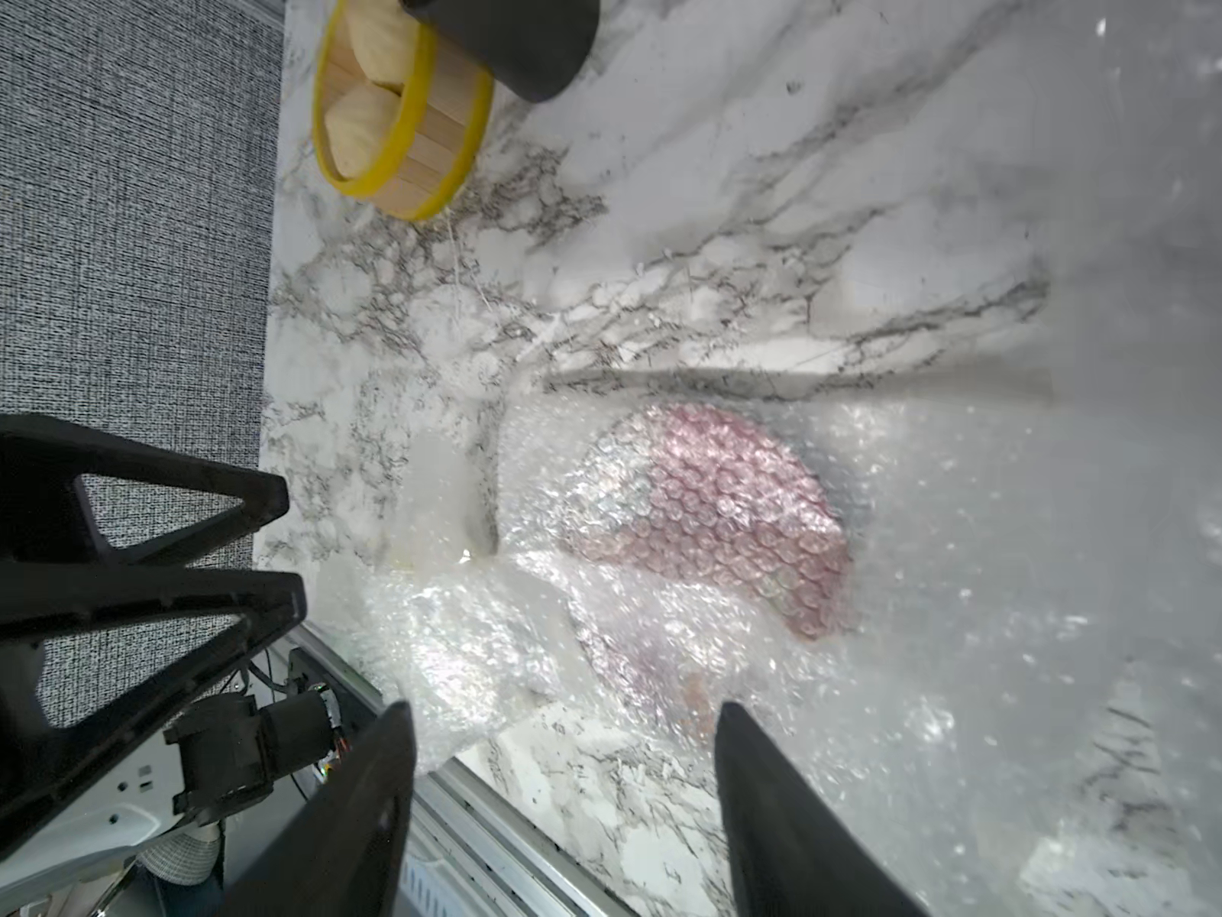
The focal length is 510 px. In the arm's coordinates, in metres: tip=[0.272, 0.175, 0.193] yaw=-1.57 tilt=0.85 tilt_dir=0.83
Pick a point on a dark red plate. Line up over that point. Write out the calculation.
Dark red plate: pixel (718, 507)
Spot straight below the gripper: (819, 592)
Gap right in the image ≈ -0.042 m
Gap up in the image ≈ 0.034 m
Image right, in the arm's axes = (cos(yaw), sin(yaw)) = (cos(-1.57), sin(-1.57)) = (0.001, -1.000)
Image up, in the arm's axes = (-sin(yaw), cos(yaw)) = (1.000, 0.001)
Move = gap right * image right + gap up * image up = -0.042 * (0.001, -1.000) + 0.034 * (1.000, 0.001) = (0.034, 0.042) m
Goal = tip + move = (0.272, 0.175) + (0.034, 0.042) = (0.306, 0.217) m
Distance to move = sqrt(0.034^2 + 0.042^2) = 0.054 m
Lined up before the move (within 0.02 m)? 0.054 >= 0.02, so no
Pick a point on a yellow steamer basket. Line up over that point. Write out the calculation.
Yellow steamer basket: pixel (401, 121)
Spot straight below the gripper: (819, 592)
Gap right in the image ≈ -0.248 m
Gap up in the image ≈ 0.278 m
Image right, in the arm's axes = (cos(yaw), sin(yaw)) = (cos(-1.57), sin(-1.57)) = (0.001, -1.000)
Image up, in the arm's axes = (-sin(yaw), cos(yaw)) = (1.000, 0.001)
Move = gap right * image right + gap up * image up = -0.248 * (0.001, -1.000) + 0.278 * (1.000, 0.001) = (0.278, 0.248) m
Goal = tip + move = (0.272, 0.175) + (0.278, 0.248) = (0.550, 0.423) m
Distance to move = sqrt(0.278^2 + 0.248^2) = 0.373 m
Lined up before the move (within 0.02 m)? 0.373 >= 0.02, so no
